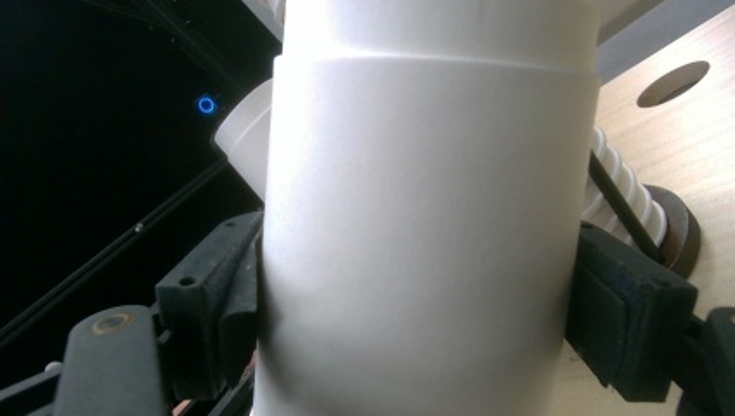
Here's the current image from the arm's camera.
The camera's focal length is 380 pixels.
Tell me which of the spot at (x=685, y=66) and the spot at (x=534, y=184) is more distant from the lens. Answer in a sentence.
Out of the spot at (x=685, y=66) and the spot at (x=534, y=184), the one further from the camera is the spot at (x=685, y=66).
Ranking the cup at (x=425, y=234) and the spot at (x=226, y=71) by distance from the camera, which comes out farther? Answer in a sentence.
Of the cup at (x=425, y=234) and the spot at (x=226, y=71), the one sitting further away is the spot at (x=226, y=71).
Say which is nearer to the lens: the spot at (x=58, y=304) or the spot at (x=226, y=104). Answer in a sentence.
Of the spot at (x=58, y=304) and the spot at (x=226, y=104), nearest the camera position is the spot at (x=58, y=304).
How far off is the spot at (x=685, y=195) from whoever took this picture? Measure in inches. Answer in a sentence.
The range from the camera to the spot at (x=685, y=195) is 8 inches.
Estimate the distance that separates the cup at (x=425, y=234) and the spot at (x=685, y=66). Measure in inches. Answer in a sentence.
distance from the cup at (x=425, y=234) to the spot at (x=685, y=66) is roughly 15 inches
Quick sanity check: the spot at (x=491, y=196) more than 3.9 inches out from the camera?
no
